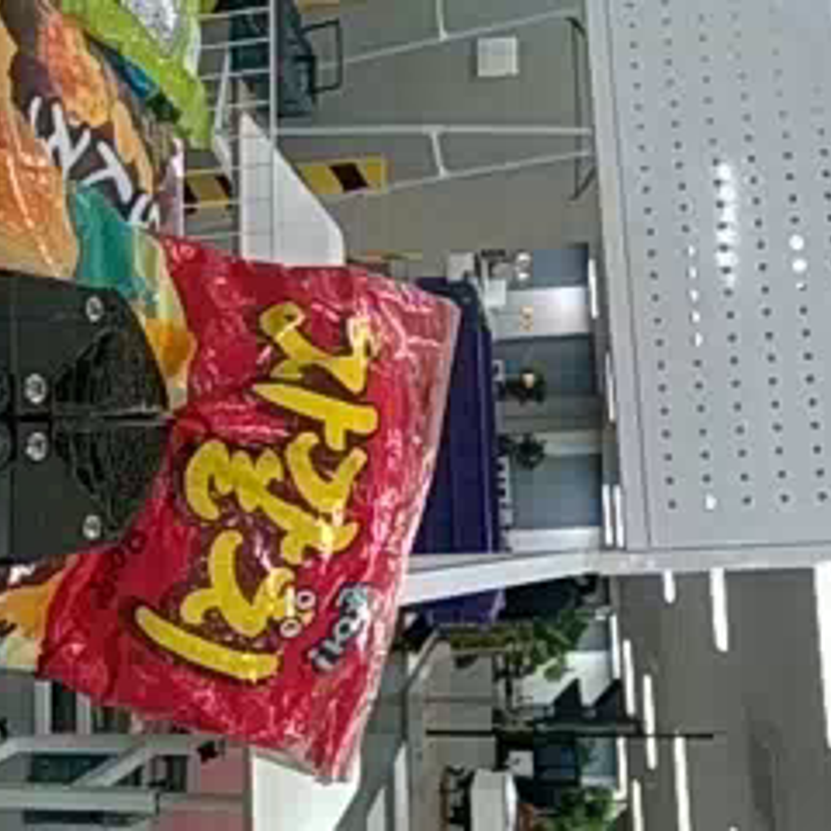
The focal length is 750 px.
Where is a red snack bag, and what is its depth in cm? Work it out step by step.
Position in the image: (223, 621)
Endpoints: (187, 726), (337, 269)
Span in the image = √((337 - 187)² + (726 - 269)²) = 481 px
Actual span ≈ 15.5 cm
Depth = focal length × actual span / span in the image = 750 × 15.5 / 481 = 24.2 cm
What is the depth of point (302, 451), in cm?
23.9
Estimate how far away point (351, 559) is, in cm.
24.1
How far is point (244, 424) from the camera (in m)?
0.238
